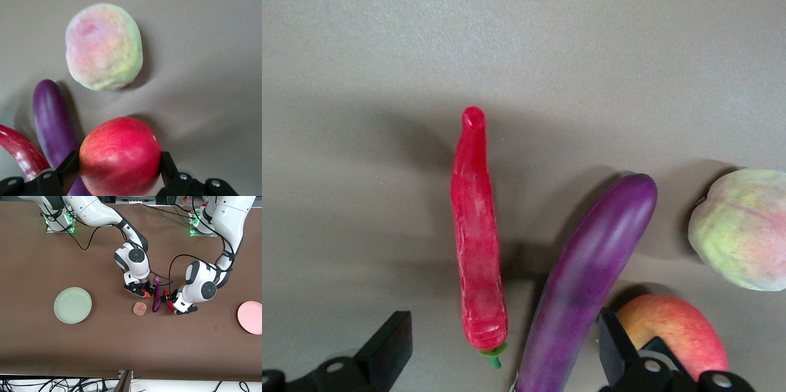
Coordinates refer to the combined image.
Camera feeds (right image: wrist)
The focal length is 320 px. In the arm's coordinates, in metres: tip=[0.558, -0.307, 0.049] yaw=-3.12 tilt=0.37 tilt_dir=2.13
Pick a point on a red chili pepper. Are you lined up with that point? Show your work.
Red chili pepper: pixel (479, 246)
Going straight down, the gripper lands at: (497, 274)
Error right in the image ≈ -0.010 m
Error up in the image ≈ 0.022 m
Image right, in the arm's axes = (cos(yaw), sin(yaw)) = (cos(-3.12), sin(-3.12)) = (-1.000, -0.022)
Image up, in the arm's axes = (-sin(yaw), cos(yaw)) = (0.022, -1.000)
Move = error right × image right + error up × image up = -0.010 × (-1.000, -0.022) + 0.022 × (0.022, -1.000) = (0.010, -0.022) m
New position = tip + move = (0.558, -0.307) + (0.010, -0.022) = (0.568, -0.329) m
Length of the move = √(0.010² + (-0.022)²) = 0.024 m
Lined up (within 0.02 m)? 0.024 ≥ 0.02, so no
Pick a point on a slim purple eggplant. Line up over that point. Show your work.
Slim purple eggplant: pixel (590, 285)
Going straight down, the gripper lands at: (497, 274)
Error right in the image ≈ 0.052 m
Error up in the image ≈ -0.001 m
Image right, in the arm's axes = (cos(yaw), sin(yaw)) = (cos(-3.12), sin(-3.12)) = (-1.000, -0.022)
Image up, in the arm's axes = (-sin(yaw), cos(yaw)) = (0.022, -1.000)
Move = error right × image right + error up × image up = 0.052 × (-1.000, -0.022) + (-0.001) × (0.022, -1.000) = (-0.052, 0.000) m
New position = tip + move = (0.558, -0.307) + (-0.052, 0.000) = (0.506, -0.307) m
Length of the move = √((-0.052)² + 0.000²) = 0.052 m
Already lined up (within 0.02 m)? 0.052 ≥ 0.02, so no
